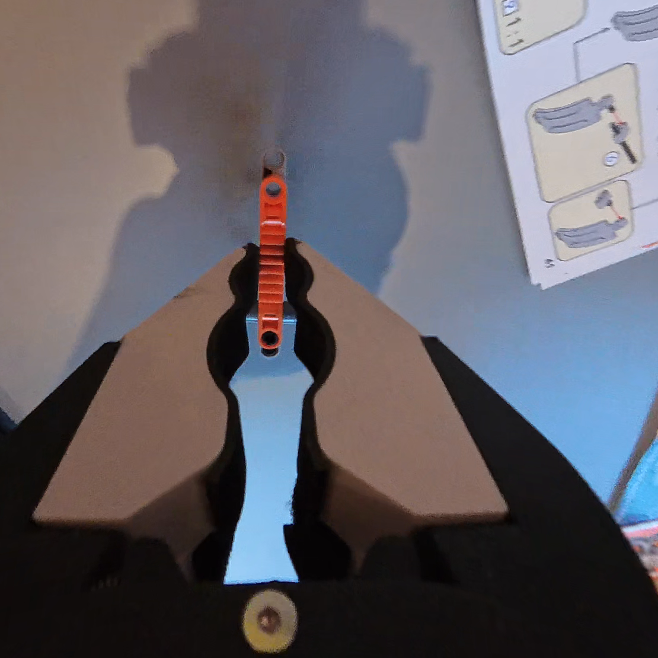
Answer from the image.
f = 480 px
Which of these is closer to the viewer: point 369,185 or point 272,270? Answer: Point 272,270
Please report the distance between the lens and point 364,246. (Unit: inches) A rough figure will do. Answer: 7in
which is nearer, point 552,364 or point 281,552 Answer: Point 552,364
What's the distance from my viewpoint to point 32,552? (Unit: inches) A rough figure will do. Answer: 2in
